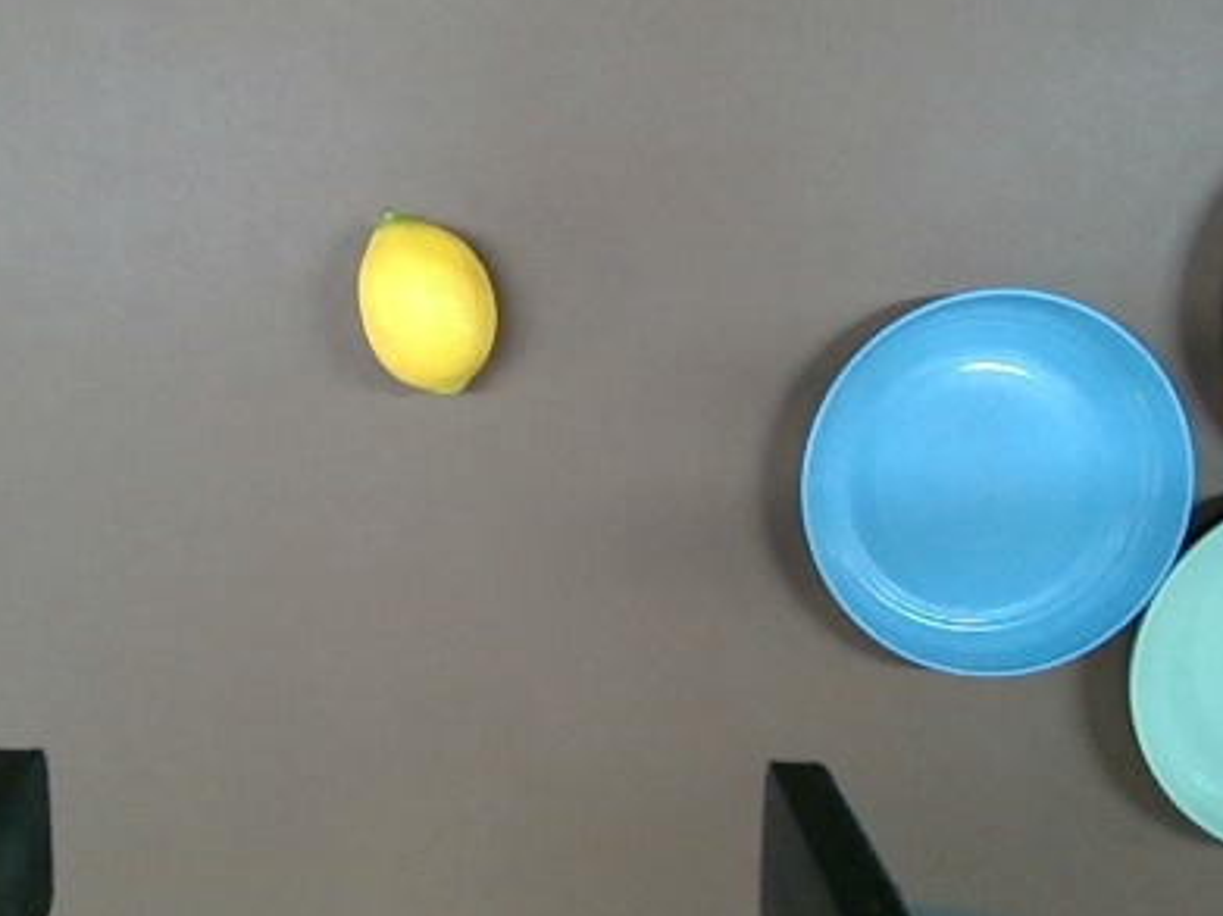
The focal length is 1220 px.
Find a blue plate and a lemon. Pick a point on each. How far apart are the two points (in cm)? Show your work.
Blue plate: pixel (999, 476), depth ≈ 62.5 cm
Lemon: pixel (423, 279), depth ≈ 57.3 cm
Gap across the image ≈ 31.1 cm
Depth gap = 62.5 - 57.3 = 5.2 cm
Straight-line distance = sqrt(gap across the image^2 + depth gap^2) = sqrt(31.1^2 + 5.2^2) = 31.5 cm
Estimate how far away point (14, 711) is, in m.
0.66
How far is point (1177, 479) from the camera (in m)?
0.60
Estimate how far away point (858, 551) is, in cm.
62.7
